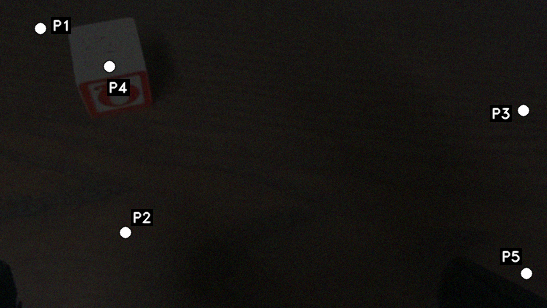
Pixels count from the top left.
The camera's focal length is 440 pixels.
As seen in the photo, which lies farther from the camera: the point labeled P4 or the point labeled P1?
The point labeled P1
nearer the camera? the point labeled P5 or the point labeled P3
The point labeled P5
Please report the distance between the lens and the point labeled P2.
17.7 centimeters
